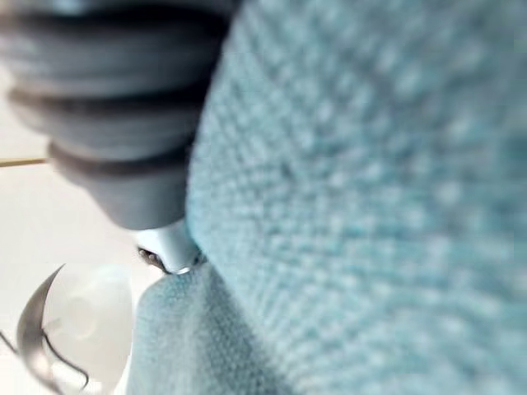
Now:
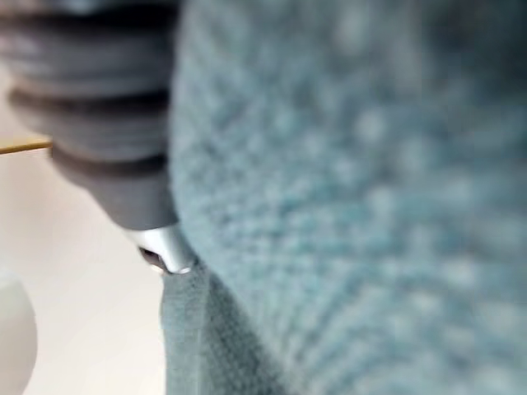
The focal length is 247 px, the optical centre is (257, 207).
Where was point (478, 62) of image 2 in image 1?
out of view
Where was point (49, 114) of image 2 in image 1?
on the gripper
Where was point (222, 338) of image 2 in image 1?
moved
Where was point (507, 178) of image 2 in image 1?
out of view
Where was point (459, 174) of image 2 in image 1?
out of view
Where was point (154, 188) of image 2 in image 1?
on the gripper
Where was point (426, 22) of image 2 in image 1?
out of view
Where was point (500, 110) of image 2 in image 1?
out of view
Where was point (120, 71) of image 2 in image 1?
on the gripper
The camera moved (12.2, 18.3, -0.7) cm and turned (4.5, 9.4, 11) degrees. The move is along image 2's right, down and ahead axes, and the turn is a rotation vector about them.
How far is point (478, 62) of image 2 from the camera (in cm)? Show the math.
Same point in image 1: out of view, so can't triangulate
Estimated depth ≈ 3.9 cm
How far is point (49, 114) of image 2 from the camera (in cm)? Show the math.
Same point in image 1: it moves with the camera, so can't triangulate
Estimated depth ≈ 6.0 cm
